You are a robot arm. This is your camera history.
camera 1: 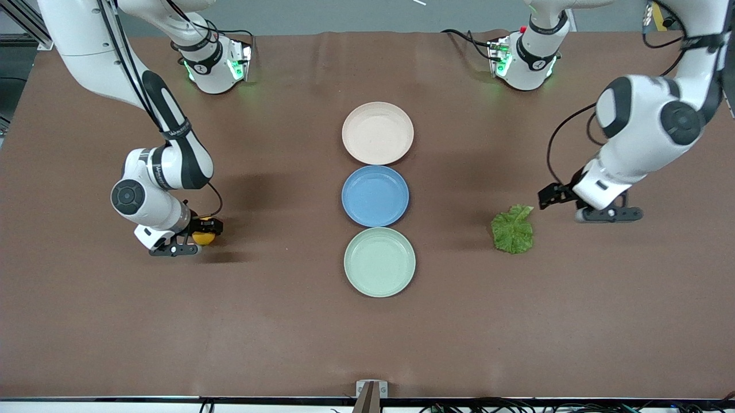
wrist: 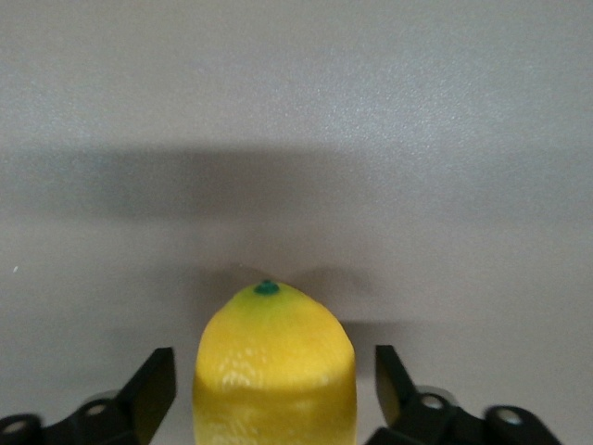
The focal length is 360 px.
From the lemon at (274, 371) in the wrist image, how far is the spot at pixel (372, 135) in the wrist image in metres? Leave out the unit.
0.101

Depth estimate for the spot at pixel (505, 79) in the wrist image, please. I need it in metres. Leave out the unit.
0.149

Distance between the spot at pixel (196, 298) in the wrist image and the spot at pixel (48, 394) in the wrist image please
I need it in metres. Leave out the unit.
0.093

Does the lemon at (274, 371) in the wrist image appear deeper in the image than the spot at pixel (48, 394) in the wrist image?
No.

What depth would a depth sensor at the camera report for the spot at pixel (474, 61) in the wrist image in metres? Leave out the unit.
0.147

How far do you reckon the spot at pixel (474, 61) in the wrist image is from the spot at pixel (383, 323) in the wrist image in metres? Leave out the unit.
0.121

